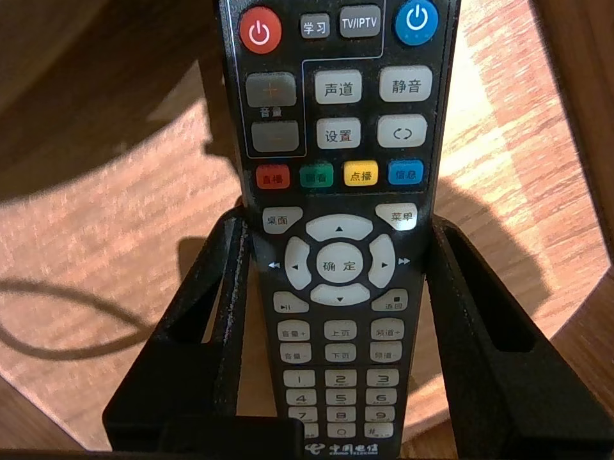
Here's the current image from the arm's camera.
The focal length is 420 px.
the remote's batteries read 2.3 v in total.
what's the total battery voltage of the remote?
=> 2.3 v
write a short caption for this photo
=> a remote control between two gripper fingers
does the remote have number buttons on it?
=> yes, there's a number pad near the bottom of the remote.
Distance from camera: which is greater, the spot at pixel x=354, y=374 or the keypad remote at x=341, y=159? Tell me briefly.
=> The spot at pixel x=354, y=374 is further.
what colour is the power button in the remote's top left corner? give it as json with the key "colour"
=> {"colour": "red"}
